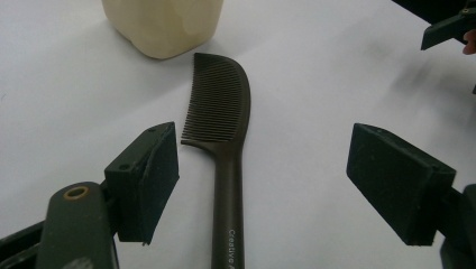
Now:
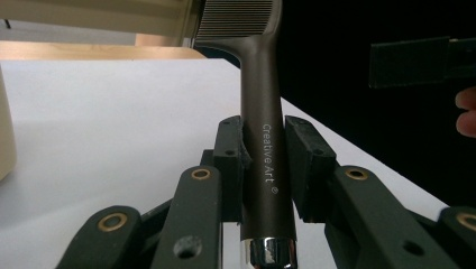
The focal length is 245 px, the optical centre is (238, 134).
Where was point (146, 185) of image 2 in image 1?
[280, 42]
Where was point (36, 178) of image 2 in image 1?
[222, 38]
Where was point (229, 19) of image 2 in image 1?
moved
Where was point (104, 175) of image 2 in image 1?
[255, 36]
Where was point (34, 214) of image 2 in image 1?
[236, 57]
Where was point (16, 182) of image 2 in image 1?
[215, 40]
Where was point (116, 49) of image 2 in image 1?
out of view
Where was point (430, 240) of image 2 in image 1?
on the gripper
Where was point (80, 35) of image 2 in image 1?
out of view
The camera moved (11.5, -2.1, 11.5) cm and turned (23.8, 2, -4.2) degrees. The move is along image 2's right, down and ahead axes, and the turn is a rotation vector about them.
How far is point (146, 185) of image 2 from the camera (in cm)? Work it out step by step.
Same point in image 1: (280, 42)
Lens distortion: small
With the camera's turn undone = (280, 42) rotated by (-23.8, -2, 4.2) degrees = (271, 151)
Shift in x = 271 - 146 = 125 px
Pixels from centre = 271 - 238 = 33 px
Depth = (focal length * move right - pixels from centre * move ahead) / shift = (245 * 11.5 - 33 * 11.5) / 125 = (2817.5 - 379.5) / 125 = 2438 / 125 = 19.5 cm
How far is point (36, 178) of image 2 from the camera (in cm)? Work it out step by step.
Same point in image 1: (222, 38)
Lens distortion: small
With the camera's turn undone = (222, 38) rotated by (-23.8, -2, 4.2) degrees = (218, 143)
Shift in x = 218 - 36 = 182 px
Pixels from centre = 218 - 238 = -20 px
Depth = (focal length * move right - pixels from centre * move ahead) / shift = (245 * 11.5 - (-20) * 11.5) / 182 = (2817.5 - (-230)) / 182 = 3047.5 / 182 = 16.7 cm
